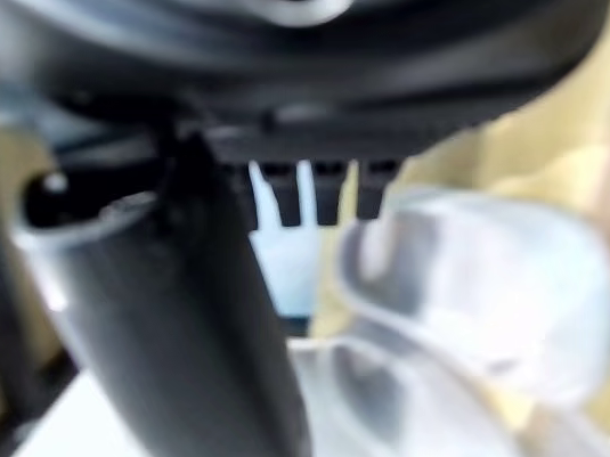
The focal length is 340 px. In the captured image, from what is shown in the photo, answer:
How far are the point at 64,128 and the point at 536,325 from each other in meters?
0.174

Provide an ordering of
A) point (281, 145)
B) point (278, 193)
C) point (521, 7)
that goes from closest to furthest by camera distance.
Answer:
point (521, 7), point (281, 145), point (278, 193)

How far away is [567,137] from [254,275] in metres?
0.157

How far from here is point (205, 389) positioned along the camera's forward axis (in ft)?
0.217

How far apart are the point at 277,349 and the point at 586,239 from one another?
12.7 cm

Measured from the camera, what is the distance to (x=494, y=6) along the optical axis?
4.3 cm

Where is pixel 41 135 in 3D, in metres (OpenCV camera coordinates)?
(-0.039, -0.014, 0.052)

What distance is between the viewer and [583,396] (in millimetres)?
134

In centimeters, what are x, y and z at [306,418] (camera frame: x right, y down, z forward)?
(0.0, 4.9, 8.8)

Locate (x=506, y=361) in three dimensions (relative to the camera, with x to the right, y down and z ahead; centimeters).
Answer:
(9.5, 6.3, 15.5)

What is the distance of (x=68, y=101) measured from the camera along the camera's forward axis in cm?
5.1

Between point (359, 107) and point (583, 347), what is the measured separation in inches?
5.56

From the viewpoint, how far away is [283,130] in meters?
0.061

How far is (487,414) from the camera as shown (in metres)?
0.168

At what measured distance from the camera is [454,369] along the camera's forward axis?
0.177m

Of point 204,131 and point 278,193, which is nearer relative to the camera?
point 204,131

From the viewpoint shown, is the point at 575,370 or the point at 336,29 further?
the point at 575,370

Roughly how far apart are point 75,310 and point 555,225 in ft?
0.533

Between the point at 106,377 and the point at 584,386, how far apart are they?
6.63 inches

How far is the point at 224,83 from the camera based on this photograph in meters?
0.050

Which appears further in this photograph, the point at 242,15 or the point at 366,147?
the point at 366,147

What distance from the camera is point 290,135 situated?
0.062 m

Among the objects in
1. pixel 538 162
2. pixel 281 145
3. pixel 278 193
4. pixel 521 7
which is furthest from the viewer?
pixel 538 162
